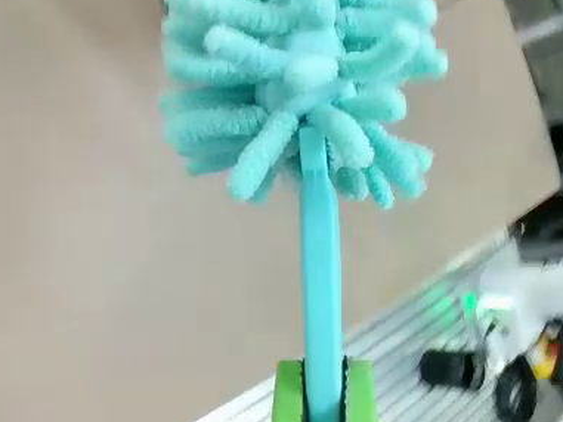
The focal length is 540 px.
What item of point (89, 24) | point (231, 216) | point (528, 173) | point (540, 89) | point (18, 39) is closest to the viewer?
point (18, 39)

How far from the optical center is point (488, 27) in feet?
3.24

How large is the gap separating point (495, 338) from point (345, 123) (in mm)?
1053

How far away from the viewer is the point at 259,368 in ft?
2.02

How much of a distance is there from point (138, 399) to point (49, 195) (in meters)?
0.23

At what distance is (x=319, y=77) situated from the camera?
0.12 meters

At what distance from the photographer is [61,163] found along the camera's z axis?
0.52 meters

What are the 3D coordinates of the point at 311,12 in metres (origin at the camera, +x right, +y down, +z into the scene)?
(0.007, -0.047, 0.120)

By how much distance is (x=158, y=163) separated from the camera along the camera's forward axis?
0.58m

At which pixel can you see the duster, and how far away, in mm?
[300,31], 123 mm

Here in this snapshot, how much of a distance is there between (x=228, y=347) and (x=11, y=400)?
25.0 cm

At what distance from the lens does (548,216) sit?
2421 millimetres

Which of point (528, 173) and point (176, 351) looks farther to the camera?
point (528, 173)

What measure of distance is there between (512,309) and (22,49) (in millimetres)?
960

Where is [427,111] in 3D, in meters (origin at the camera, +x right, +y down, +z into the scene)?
(0.236, -0.164, 0.841)

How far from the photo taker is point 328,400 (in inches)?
4.96

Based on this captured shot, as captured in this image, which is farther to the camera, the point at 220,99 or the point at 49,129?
the point at 49,129

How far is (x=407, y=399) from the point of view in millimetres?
931
